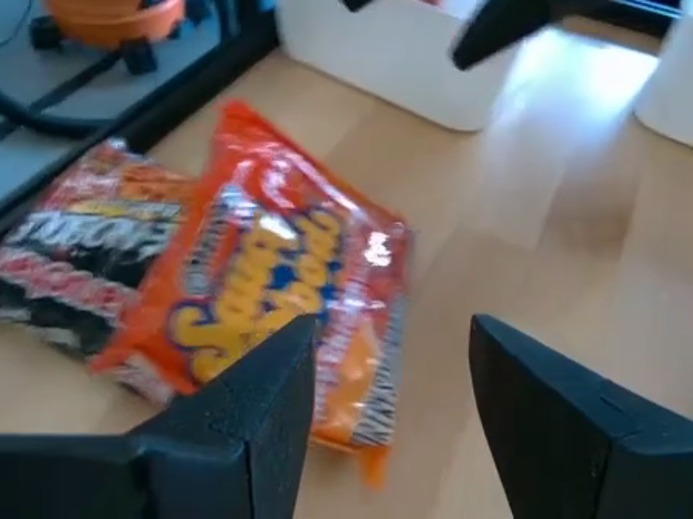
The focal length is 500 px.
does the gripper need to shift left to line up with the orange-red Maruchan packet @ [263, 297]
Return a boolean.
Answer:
True
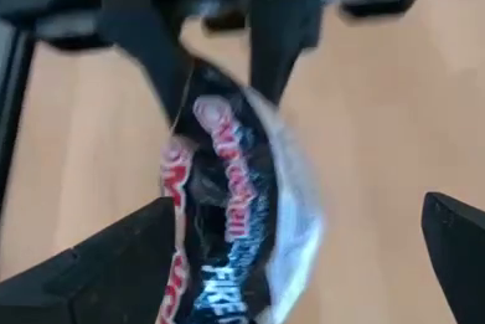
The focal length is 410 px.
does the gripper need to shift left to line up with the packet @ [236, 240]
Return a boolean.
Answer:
True
